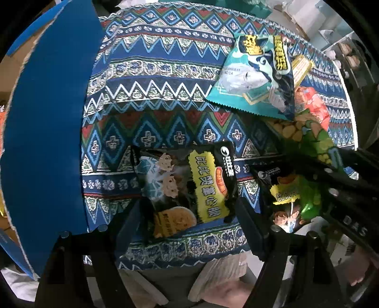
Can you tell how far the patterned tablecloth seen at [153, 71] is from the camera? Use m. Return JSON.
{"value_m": 0.141}
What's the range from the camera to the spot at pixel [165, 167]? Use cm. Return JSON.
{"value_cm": 12.4}
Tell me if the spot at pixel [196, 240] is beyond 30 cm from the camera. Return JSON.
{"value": false}
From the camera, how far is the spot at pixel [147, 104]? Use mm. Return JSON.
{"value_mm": 138}
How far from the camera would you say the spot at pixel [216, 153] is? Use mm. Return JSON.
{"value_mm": 133}
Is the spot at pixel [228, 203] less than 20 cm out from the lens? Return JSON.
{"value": true}
